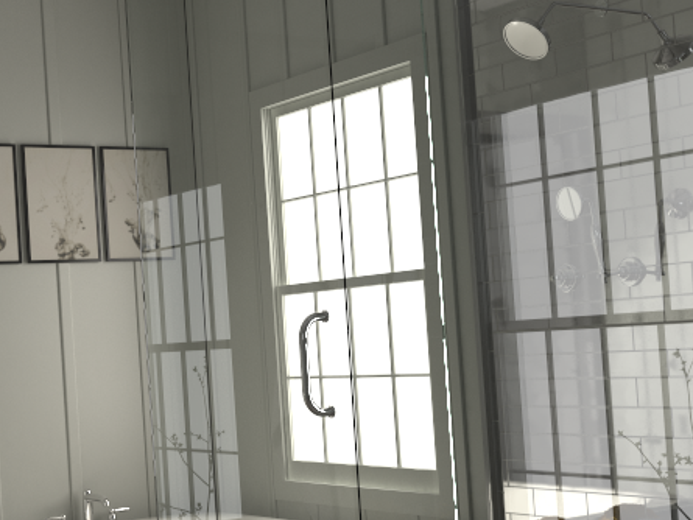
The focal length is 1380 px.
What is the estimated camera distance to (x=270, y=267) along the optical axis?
3143mm

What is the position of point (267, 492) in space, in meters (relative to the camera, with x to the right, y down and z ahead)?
(-0.19, 0.54, 3.18)

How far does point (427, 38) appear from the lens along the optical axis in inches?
106

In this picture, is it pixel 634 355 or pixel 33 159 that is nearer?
pixel 634 355

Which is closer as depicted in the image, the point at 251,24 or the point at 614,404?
the point at 614,404

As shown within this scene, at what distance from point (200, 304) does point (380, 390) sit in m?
0.73

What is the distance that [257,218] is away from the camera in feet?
10.4

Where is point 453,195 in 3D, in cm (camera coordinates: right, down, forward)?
(21, -13, 271)

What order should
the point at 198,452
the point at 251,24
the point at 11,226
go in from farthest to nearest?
the point at 11,226 → the point at 198,452 → the point at 251,24

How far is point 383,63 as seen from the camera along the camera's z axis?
2.80 meters

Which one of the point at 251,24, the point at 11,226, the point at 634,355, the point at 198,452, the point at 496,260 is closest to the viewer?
the point at 496,260

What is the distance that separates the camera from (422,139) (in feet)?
8.88

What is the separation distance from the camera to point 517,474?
2.75 metres

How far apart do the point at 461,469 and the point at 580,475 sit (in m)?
0.32

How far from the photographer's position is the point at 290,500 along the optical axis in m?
3.10

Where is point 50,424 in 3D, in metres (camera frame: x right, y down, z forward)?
(-1.14, 0.63, 5.23)

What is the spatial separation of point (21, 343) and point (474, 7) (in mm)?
2947

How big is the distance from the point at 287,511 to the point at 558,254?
2.79 feet

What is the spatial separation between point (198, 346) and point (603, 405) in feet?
3.40

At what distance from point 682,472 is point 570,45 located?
37.5 inches

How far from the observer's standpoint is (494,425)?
272cm

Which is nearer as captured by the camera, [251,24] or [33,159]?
[251,24]

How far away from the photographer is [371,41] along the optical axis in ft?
9.28
